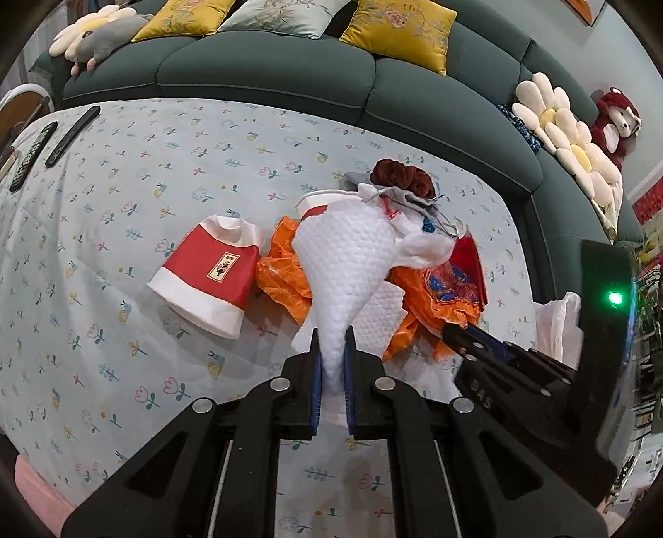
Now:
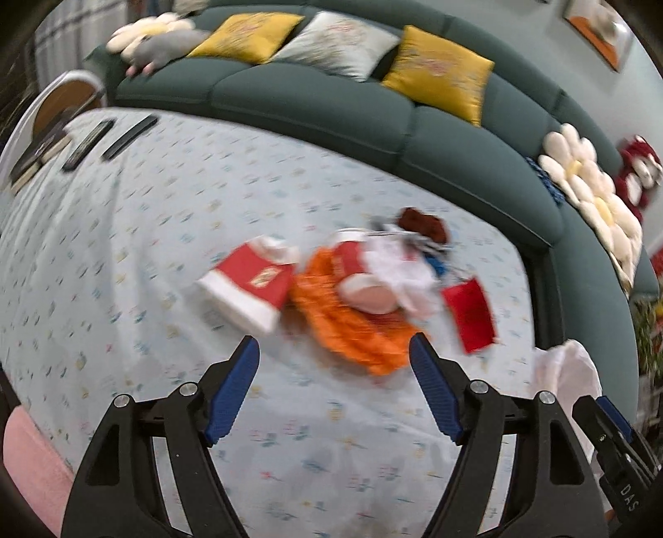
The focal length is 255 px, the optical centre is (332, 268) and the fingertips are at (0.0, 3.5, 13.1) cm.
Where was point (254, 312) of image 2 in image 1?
[214, 310]
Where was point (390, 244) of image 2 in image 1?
[366, 205]
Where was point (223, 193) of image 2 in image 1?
[170, 173]
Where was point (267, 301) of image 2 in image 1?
[229, 294]
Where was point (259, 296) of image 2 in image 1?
[219, 291]
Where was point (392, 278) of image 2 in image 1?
[372, 247]
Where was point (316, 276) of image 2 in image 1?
[285, 256]
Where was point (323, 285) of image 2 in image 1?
[294, 266]
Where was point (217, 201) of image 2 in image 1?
[164, 184]
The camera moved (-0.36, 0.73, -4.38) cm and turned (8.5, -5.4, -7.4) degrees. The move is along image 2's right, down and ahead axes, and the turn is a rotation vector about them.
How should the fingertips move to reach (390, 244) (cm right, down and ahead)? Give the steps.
Match in image 1: (366, 205)
Lens distortion: small
With the camera's turn undone = (366, 205) rotated by (-8.5, 5.4, 7.4) degrees = (395, 250)
Disparity in y = 250 − 244 = 6 px, too small to triangulate
Depth by eye ≈ 25.6 cm
Right of the camera ≈ 6.0 cm
Down from the camera ≈ -2.4 cm
Offset = (right, down, depth) − fingertips = (6.0, -2.4, 25.6) − (0.0, 3.5, 13.1) = (6.0, -5.9, 12.5) cm
Is that point where the fingertips would close? no
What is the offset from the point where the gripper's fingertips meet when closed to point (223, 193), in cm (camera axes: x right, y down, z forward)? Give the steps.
Match in image 1: (170, 173)
Lens distortion: too large to triangulate
Depth by eye ≈ 30.7 cm
Right of the camera ≈ -14.5 cm
Down from the camera ≈ -10.1 cm
Offset = (right, down, depth) − fingertips = (-14.5, -10.1, 30.7) − (0.0, 3.5, 13.1) = (-14.5, -13.6, 17.6) cm
Is that point where the fingertips would close? no
